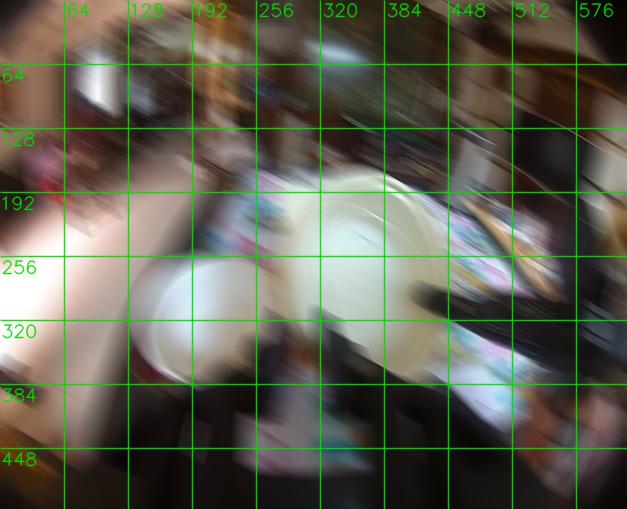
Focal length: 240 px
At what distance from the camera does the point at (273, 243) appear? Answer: 45.2 cm, roughly.
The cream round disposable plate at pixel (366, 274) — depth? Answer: Maybe 17.3 cm.
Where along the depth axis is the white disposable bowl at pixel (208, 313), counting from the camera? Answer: The depth is 23.7 cm.
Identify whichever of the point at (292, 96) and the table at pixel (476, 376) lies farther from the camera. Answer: Farther: the point at (292, 96)
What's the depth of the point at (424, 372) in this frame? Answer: I'd say 13.5 cm.
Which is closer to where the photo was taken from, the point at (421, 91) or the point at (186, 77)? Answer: The point at (421, 91), it seems.
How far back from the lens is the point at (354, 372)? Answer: The camera is 7.4 cm from the point at (354, 372).
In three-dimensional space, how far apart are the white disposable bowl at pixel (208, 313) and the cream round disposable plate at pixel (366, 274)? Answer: Around 16.6 cm, point to point.
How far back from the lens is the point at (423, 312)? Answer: Approximately 16.8 cm.
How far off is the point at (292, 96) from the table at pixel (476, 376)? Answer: Looks like 341.4 cm.
